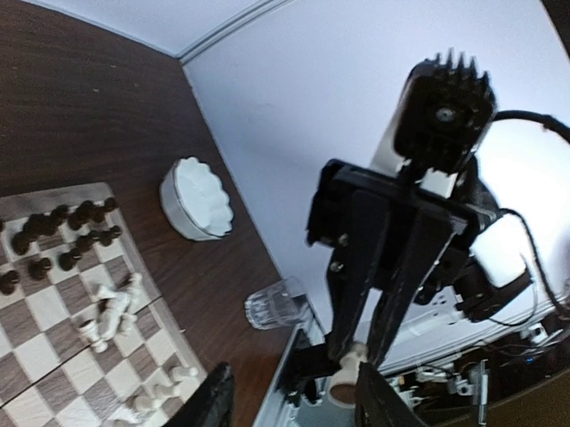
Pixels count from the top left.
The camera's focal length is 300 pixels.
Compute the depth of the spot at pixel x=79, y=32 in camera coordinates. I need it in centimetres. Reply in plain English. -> Close to 32.8 centimetres.
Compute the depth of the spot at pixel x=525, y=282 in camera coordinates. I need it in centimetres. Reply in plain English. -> Close to 33.8 centimetres.
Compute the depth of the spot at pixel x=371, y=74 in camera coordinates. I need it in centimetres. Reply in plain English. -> Close to 61.6 centimetres.
